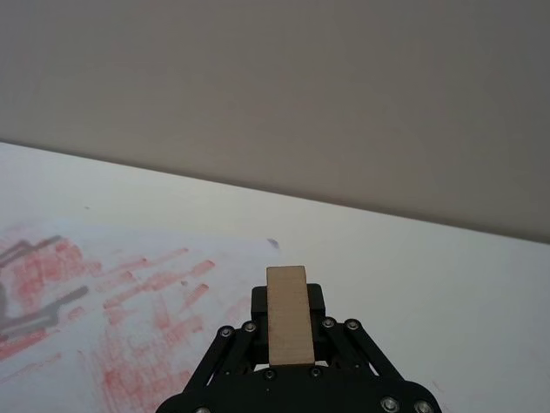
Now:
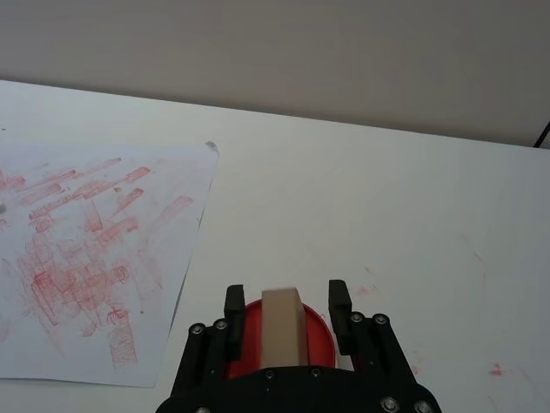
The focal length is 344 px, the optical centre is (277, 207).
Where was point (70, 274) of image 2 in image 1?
[138, 374]
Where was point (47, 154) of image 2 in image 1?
[122, 239]
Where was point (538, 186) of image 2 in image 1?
out of view
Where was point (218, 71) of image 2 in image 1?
[282, 167]
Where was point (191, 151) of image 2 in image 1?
[254, 246]
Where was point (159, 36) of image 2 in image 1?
[231, 135]
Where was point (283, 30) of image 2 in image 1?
[349, 140]
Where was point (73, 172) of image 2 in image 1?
[144, 260]
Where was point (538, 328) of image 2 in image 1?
out of view
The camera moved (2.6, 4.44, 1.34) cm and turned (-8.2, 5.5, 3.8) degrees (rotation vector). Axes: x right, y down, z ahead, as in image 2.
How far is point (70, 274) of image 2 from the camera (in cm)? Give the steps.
In image 1: (138, 374)
Lens distortion: small
Corrected for the turn = (138, 374) rotated by (8.2, -5.5, -3.8) degrees = (117, 332)
Disparity in y = 332 - 274 = 58 px
Pixels from centre = 332 - 207 = 125 px
Depth = (focal length * move down - pixels from centre * move ahead) / disparity = (344 * 4.44 - 125 * 1.34) / 58 = (1527.36 - 167.5) / 58 = 1359.86 / 58 = 23.4 cm
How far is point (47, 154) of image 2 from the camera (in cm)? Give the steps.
In image 1: (122, 239)
Lens distortion: small
Corrected for the turn = (122, 239) rotated by (8.2, -5.5, -3.8) degrees = (82, 202)
Disparity in y = 202 - 154 = 48 px
Pixels from centre = 202 - 207 = -5 px
Depth = (focal length * move down - pixels from centre * move ahead) / disparity = (344 * 4.44 - (-5) * 1.34) / 48 = (1527.36 - (-6.7)) / 48 = 1534.06 / 48 = 32.0 cm
